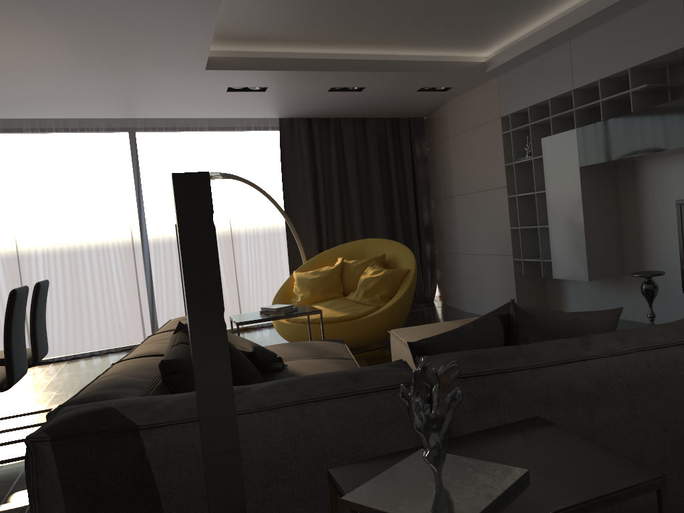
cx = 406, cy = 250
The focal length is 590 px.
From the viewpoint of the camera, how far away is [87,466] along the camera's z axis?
1.49 metres

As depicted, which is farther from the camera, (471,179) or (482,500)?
(471,179)

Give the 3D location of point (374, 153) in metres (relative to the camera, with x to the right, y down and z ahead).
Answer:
(-0.41, -1.25, 7.58)

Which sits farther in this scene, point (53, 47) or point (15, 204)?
point (15, 204)

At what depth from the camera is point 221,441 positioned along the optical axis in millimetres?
1213

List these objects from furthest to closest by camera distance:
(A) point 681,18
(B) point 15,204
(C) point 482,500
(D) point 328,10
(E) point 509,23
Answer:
(B) point 15,204 > (E) point 509,23 > (D) point 328,10 > (A) point 681,18 > (C) point 482,500

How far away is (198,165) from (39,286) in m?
3.22

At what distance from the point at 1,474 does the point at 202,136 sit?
4600 mm

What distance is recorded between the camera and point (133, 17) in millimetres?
3501

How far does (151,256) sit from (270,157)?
1.86 metres

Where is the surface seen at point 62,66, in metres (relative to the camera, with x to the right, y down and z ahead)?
(-2.51, -1.34, 4.29)

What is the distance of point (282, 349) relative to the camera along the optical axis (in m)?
3.50

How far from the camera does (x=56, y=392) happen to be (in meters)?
4.89

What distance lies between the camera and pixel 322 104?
21.0ft

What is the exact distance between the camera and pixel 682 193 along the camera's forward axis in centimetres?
442

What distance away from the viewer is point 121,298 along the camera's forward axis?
6.54 metres

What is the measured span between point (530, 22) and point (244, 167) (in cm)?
395

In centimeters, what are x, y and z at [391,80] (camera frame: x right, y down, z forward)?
(-15, -163, 563)

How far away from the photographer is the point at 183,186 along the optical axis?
3.88 ft

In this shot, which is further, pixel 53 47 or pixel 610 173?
pixel 610 173

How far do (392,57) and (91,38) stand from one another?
2.56m

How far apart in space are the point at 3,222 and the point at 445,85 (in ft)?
15.7

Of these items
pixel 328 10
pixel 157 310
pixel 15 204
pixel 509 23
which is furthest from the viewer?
pixel 157 310
